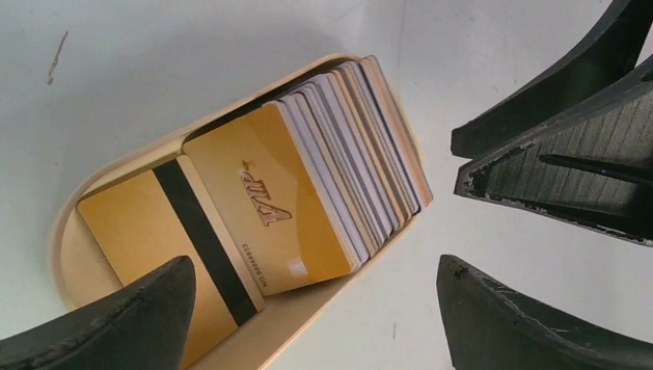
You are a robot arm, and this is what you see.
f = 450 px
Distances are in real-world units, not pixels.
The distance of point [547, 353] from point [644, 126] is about 5.2 in.
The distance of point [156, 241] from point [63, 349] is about 5.0 in.
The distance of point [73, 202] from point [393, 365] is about 8.4 in.
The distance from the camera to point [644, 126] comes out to 6.6 in.
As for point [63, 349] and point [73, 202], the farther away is point [73, 202].
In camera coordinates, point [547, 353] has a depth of 3.0 in.
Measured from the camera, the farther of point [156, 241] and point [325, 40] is point [325, 40].
